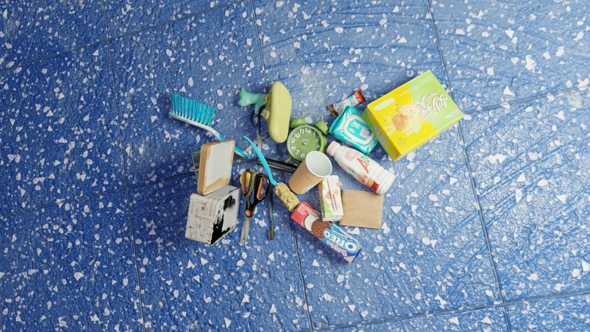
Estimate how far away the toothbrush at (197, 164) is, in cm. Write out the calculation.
Edge pixels: (190, 170), (242, 157)
Real span parallel to the image plane ≈ 16.1 cm
Apparent span = √((242 - 190)² + (170 - 157)²) = 54 px
Focal length ≈ 420 px
Depth = focal length × real span / apparent span = 420 × 16.1 / 54 = 125.2 cm
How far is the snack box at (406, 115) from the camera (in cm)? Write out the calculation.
Edge pixels: (375, 136), (446, 92)
Real span parallel to the image plane ≈ 21.9 cm
Apparent span = √((446 - 375)² + (136 - 92)²) = 84 px
Depth = focal length × real span / apparent span = 420 × 21.9 / 84 = 109.5 cm
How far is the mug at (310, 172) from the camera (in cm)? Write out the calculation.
Edge pixels: (289, 186), (327, 157)
Real span parallel to the image plane ≈ 13.0 cm
Apparent span = √((327 - 289)² + (186 - 157)²) = 48 px
Depth = focal length × real span / apparent span = 420 × 13.0 / 48 = 113.8 cm
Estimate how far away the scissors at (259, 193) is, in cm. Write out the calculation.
Edge pixels: (246, 170), (245, 244)
Real span parallel to the image plane ≈ 20.9 cm
Apparent span = √((246 - 245)² + (244 - 170)²) = 74 px
Depth = focal length × real span / apparent span = 420 × 20.9 / 74 = 118.6 cm
